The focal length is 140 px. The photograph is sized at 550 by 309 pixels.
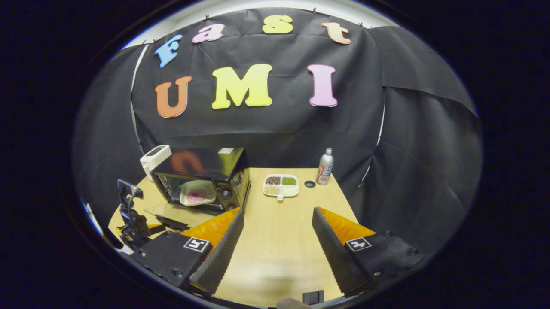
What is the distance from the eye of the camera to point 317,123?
0.760m

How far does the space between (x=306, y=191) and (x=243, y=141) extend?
47.9 cm

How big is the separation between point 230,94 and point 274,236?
2.626ft

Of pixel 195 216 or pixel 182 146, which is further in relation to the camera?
pixel 182 146

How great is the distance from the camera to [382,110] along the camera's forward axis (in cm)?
68.5

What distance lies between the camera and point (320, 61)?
1.952 feet

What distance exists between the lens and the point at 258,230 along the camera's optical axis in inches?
15.72

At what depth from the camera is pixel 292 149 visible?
0.830 m

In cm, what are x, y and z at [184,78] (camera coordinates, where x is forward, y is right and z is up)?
(57.7, -57.3, 56.2)

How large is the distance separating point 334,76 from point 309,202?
2.586 feet

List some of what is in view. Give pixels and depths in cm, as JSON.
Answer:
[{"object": "wooden table", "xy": [279, 240], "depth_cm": 35.8}, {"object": "plate", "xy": [197, 193], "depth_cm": 44.1}, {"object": "small black disc", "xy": [310, 183], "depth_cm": 64.2}, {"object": "bottle", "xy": [325, 167], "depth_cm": 59.6}]

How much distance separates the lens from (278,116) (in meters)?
0.745

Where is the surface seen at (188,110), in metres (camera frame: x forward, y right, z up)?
(0.675, -0.532, 0.324)

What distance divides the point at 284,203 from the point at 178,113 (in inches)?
33.62

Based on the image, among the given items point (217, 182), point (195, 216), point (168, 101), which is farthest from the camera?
point (168, 101)

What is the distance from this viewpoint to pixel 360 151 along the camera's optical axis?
2.729ft

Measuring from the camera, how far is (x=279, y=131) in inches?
30.78
